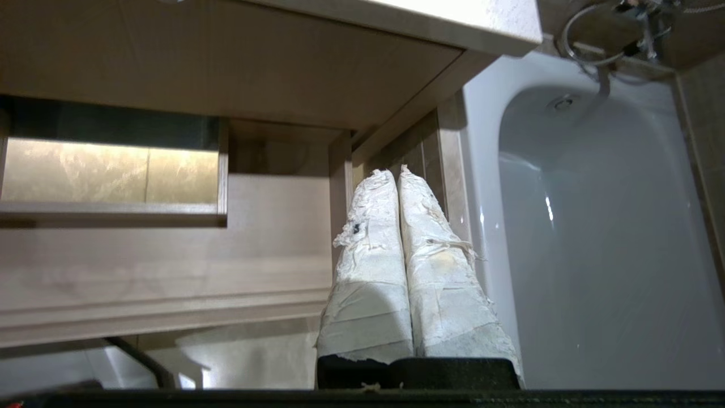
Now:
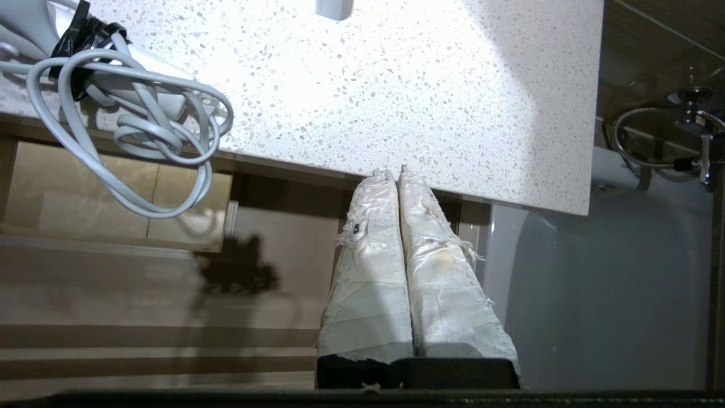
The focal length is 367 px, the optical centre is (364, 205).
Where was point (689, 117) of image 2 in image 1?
[623, 3]
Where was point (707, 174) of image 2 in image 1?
[654, 53]
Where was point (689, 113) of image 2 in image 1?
[623, 0]
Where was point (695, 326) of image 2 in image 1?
[692, 222]
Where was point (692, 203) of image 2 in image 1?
[655, 105]
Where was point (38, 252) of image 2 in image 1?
[36, 232]
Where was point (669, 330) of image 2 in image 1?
[669, 230]
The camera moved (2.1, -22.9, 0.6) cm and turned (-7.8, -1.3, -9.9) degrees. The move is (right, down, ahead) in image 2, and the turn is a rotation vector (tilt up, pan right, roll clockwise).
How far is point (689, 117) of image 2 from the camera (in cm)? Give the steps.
In image 1: (623, 3)
Lens distortion: small
Without the rotation = (623, 3) rotated by (7.8, 1.3, 9.9) degrees = (697, -17)
Shift in y = -17 − 117 = -134 px
Pixels from centre = -17 − 205 = -222 px
Depth = (focal length × move down − pixels from centre × move ahead) ÷ shift = (367 × (-22.9) − (-222) × 0.6) ÷ (-134) = (-8404.3 − (-133.2)) ÷ (-134) = -8271.1 ÷ (-134) = 61.7 cm
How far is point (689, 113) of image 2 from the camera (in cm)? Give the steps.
In image 1: (623, 0)
Lens distortion: small
Without the rotation = (623, 0) rotated by (7.8, 1.3, 9.9) degrees = (698, -20)
Shift in y = -20 − 113 = -133 px
Pixels from centre = -20 − 205 = -225 px
Depth = (focal length × move down − pixels from centre × move ahead) ÷ shift = (367 × (-22.9) − (-225) × 0.6) ÷ (-133) = (-8404.3 − (-135)) ÷ (-133) = -8269.3 ÷ (-133) = 62.2 cm
